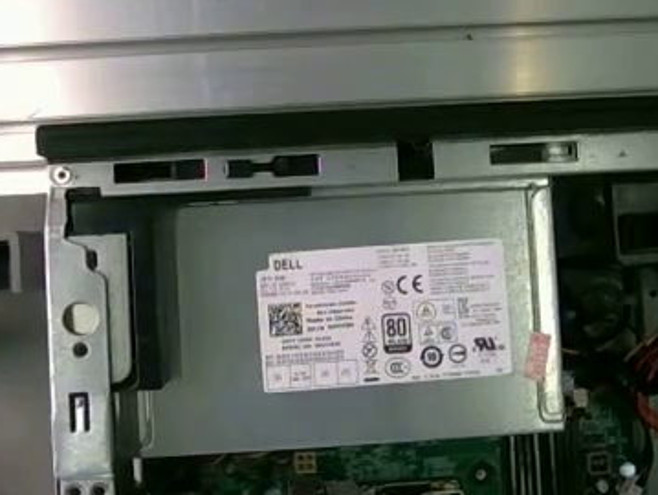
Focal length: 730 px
Along the camera's viewing axis, the power supply at pixel (356, 329) is 22.5 cm out.
Measured from the camera, the spot at (44, 68) is 37.0 cm away.
The depth of the spot at (479, 8) is 39.1 cm.
The range from the camera to the spot at (118, 446) is 21.1 cm.
From the viewpoint of this photo, the spot at (587, 68) is 39.6 cm away.
